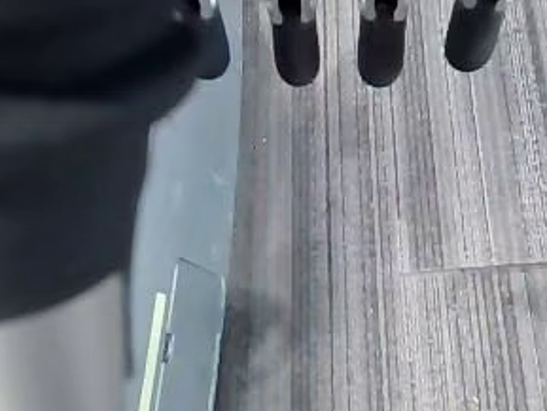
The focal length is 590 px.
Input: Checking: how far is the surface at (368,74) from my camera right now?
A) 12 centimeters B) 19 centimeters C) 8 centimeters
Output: B
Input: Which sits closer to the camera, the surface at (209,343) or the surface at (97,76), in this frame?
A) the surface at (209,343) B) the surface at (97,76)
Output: B
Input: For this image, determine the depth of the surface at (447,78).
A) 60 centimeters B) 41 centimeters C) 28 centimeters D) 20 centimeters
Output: A
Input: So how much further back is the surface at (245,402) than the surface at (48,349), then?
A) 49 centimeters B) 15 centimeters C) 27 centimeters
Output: A
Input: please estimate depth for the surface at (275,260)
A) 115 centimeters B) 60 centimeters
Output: B
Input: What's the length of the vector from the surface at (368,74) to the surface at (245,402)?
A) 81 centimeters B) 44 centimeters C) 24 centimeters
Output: B
